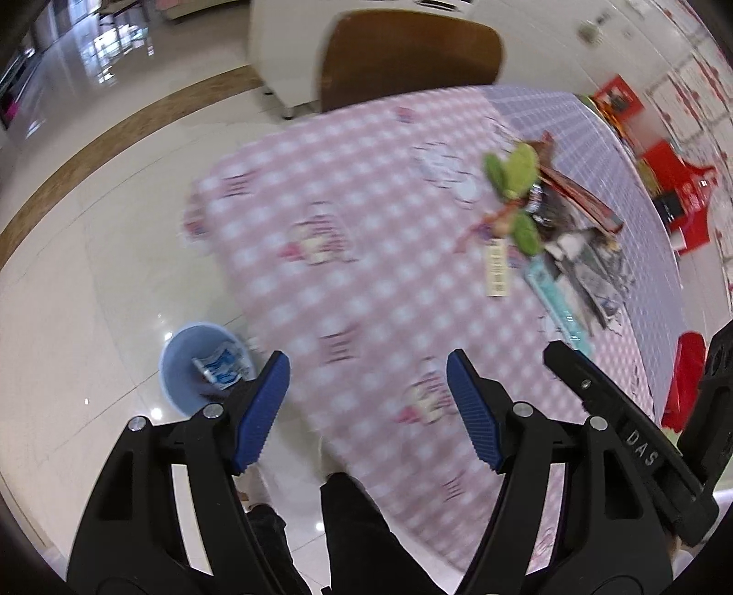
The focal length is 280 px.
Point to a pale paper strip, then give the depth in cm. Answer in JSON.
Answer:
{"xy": [497, 270], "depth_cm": 25.0}

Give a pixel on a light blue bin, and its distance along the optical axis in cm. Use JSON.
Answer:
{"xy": [202, 366], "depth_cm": 69.3}

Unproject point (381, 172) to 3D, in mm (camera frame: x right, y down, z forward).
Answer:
(12, -99, 241)

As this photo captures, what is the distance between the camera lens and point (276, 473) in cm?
72.4

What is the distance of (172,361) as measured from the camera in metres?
0.561

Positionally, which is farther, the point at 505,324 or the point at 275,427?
the point at 275,427

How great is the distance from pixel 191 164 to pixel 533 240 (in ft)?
3.905

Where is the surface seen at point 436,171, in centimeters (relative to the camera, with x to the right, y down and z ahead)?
(6.8, -11.1, 26.2)

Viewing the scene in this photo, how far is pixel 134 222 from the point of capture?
2.576ft

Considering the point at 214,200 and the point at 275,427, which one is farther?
the point at 275,427

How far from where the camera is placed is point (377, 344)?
19.8cm

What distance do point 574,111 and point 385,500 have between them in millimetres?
915

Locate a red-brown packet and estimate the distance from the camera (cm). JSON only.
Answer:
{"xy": [582, 195], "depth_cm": 28.0}

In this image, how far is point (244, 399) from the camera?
3.18 inches

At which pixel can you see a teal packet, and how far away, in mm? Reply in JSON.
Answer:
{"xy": [557, 307], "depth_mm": 262}

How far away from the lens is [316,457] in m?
0.777

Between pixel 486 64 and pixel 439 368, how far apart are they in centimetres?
55.3

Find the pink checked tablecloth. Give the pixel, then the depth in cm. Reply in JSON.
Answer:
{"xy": [348, 220], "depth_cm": 21.8}

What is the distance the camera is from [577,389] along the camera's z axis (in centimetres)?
12.0

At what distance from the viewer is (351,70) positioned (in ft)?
0.837

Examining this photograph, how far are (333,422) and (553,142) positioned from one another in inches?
17.37

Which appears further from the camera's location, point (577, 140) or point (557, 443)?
point (577, 140)
